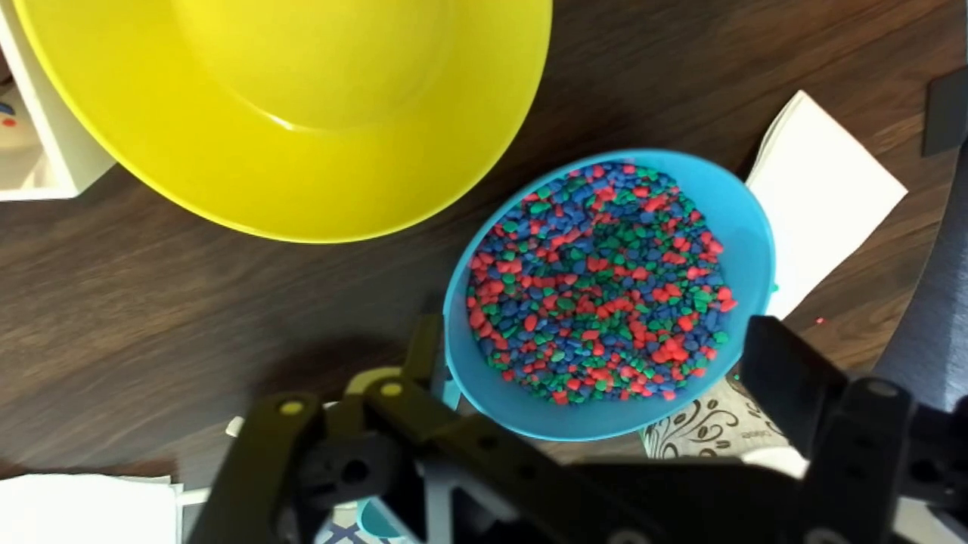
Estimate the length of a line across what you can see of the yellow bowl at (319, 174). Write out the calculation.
Actual size ≈ 16.3 cm
Edge pixels: (80, 122), (522, 122)
Apparent size = 522 − 80 = 442 px
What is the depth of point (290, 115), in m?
0.27
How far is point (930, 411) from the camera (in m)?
0.12
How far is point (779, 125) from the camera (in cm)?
31.2
